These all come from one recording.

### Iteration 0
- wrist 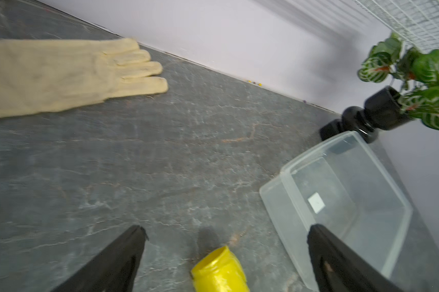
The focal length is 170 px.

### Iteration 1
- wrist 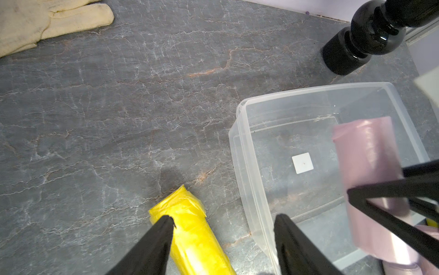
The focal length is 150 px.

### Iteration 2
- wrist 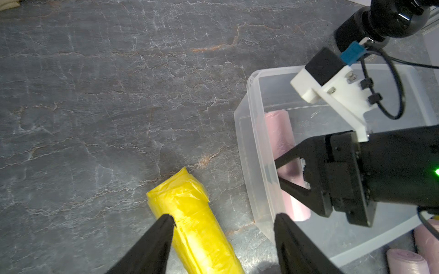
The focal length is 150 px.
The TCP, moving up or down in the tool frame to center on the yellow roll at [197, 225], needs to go three inches down.
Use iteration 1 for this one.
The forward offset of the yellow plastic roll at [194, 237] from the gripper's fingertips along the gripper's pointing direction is two inches.
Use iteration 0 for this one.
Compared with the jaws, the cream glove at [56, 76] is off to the left.
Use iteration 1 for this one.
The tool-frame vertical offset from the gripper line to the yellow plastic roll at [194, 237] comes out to four inches down.
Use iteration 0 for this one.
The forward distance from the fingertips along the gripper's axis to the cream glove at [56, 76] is nine inches.
